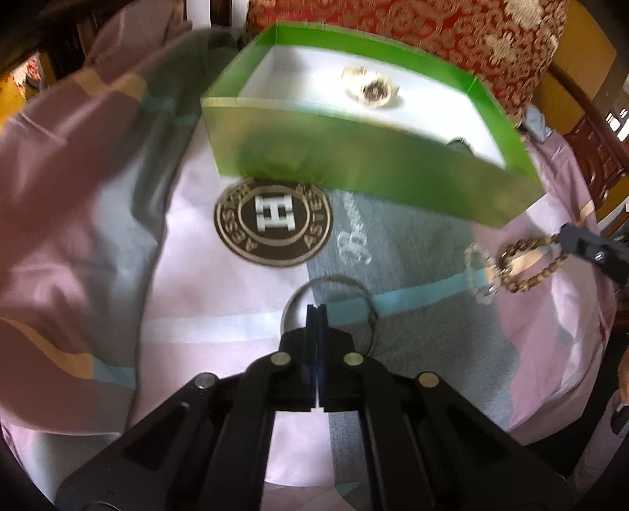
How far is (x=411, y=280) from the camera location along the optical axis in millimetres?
158

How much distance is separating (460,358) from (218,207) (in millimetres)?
200

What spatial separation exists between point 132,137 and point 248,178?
0.099 m

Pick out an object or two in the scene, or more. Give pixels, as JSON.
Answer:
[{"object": "pale string", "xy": [479, 271]}, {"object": "brown beads", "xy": [527, 263]}, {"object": "silver bangle", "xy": [330, 310]}]

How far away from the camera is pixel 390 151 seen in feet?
0.445

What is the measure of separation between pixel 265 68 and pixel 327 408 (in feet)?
0.980

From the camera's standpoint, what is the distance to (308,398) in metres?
0.064

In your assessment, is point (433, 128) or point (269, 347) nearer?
point (269, 347)

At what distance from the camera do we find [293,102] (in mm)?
220

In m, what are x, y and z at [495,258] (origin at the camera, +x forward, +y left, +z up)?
(0.176, -0.166, -0.008)

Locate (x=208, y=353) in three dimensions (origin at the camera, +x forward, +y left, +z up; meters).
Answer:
(0.118, 0.060, -0.059)

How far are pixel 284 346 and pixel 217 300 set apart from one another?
6.5 centimetres

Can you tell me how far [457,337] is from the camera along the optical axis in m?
0.141

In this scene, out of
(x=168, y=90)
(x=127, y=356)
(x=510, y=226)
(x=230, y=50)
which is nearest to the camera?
(x=127, y=356)

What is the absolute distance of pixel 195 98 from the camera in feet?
0.600

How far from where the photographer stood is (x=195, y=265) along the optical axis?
0.138 metres

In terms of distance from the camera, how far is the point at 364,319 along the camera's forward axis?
0.142 m

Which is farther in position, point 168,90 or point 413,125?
point 413,125
